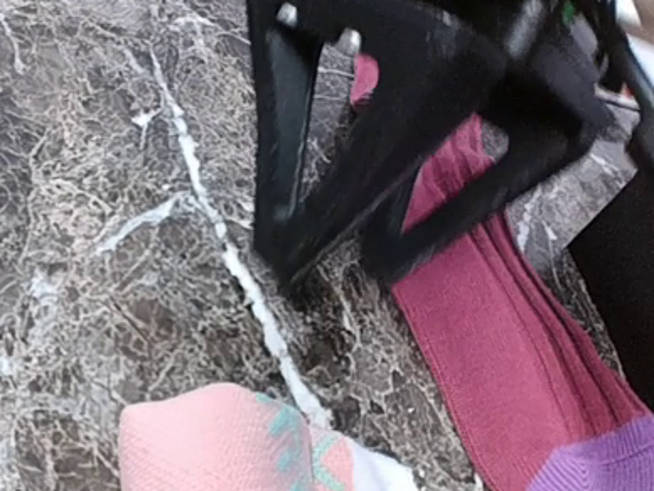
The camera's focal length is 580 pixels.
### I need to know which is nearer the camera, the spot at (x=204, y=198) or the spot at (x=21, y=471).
the spot at (x=21, y=471)

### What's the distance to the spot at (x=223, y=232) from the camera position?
17.6 centimeters

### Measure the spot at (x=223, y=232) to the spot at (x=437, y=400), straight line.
8.4 centimeters

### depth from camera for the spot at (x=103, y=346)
13.6 centimeters

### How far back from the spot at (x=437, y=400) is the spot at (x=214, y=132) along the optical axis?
3.5 centimeters

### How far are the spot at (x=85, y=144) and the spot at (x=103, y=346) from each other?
7.6 centimeters

